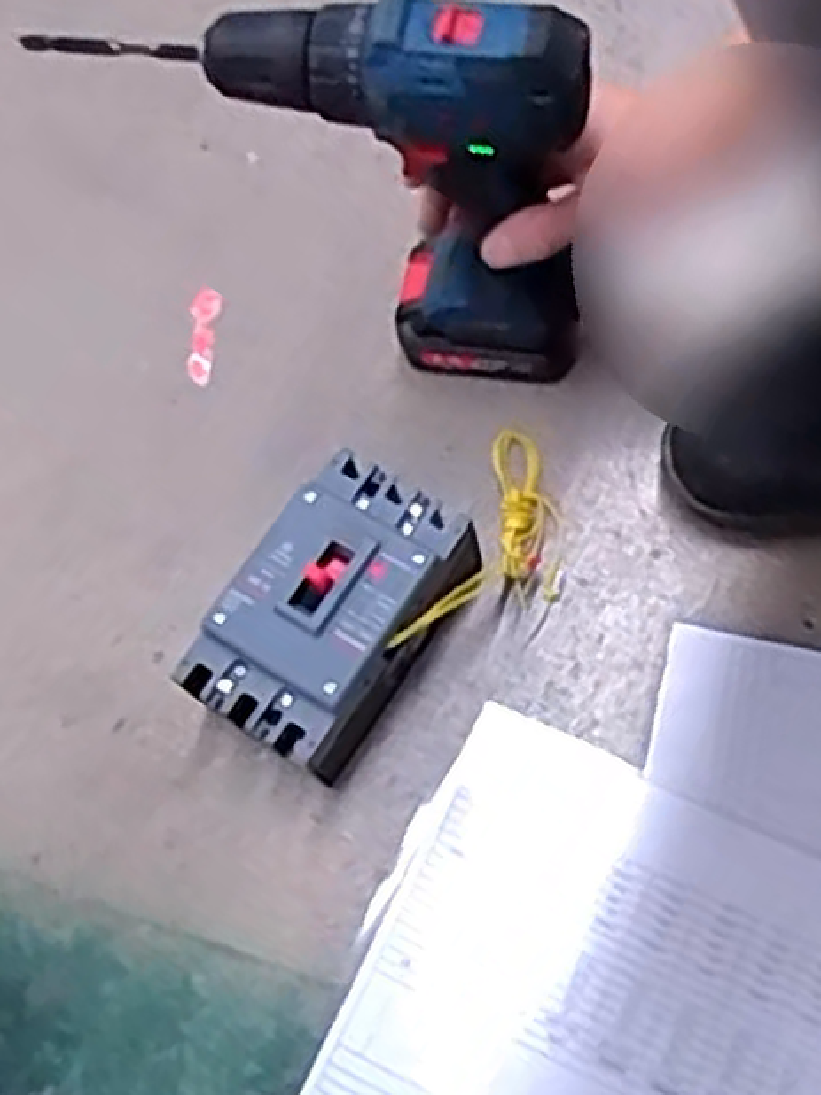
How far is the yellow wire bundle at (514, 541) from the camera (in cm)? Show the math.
Edges: (511, 429), (396, 649)
Physical span ≈ 11.9 cm
Span in pixels = √((511 − 396)² + (649 − 429)²) = 248 px
Focal length ≈ 1240 px
Distance from the camera = focal length × physical span / span in pixels = 1240 × 11.9 / 248 = 59.5 cm
